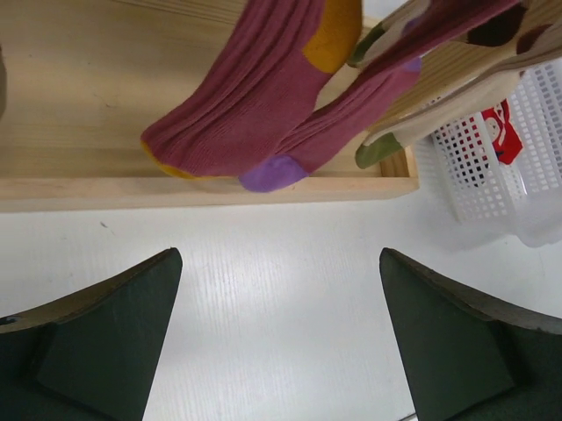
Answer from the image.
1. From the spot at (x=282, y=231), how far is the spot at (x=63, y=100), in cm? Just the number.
25.2
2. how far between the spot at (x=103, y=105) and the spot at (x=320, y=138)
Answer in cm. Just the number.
23.0
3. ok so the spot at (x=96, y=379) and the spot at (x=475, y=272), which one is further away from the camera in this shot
spot at (x=475, y=272)
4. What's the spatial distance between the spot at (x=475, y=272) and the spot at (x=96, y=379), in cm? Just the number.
54.2
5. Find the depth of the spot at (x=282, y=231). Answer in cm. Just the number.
39.3
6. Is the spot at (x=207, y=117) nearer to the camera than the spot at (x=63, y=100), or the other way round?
spot at (x=207, y=117)
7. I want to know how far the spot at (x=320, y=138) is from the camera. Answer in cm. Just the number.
23.2
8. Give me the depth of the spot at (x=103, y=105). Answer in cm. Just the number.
33.2
